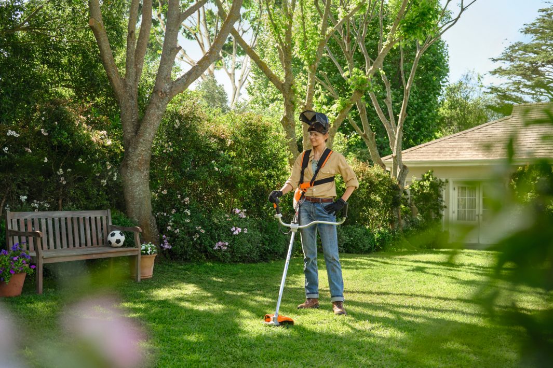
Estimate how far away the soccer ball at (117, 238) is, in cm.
766.0
